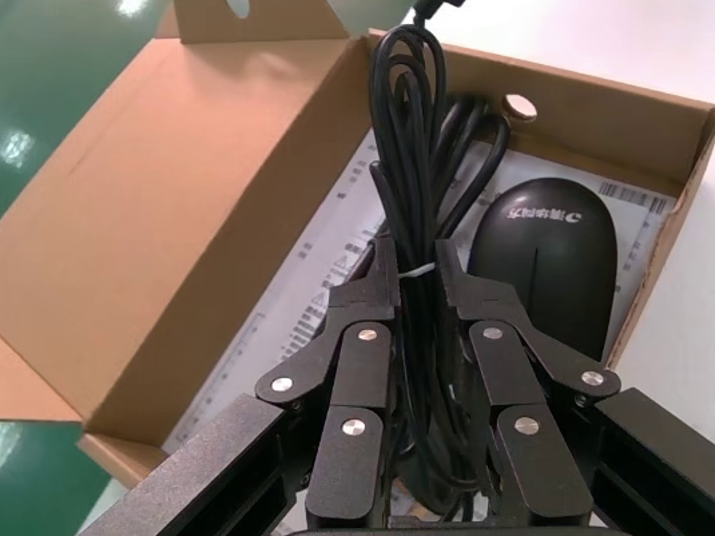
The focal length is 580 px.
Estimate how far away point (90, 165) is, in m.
0.33
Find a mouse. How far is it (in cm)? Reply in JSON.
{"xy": [545, 255], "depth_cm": 23.6}
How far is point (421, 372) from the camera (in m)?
0.16
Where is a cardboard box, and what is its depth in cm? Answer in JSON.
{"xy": [664, 135], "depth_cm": 24.4}
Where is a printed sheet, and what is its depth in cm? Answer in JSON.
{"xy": [330, 255], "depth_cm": 30.7}
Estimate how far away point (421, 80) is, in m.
0.15
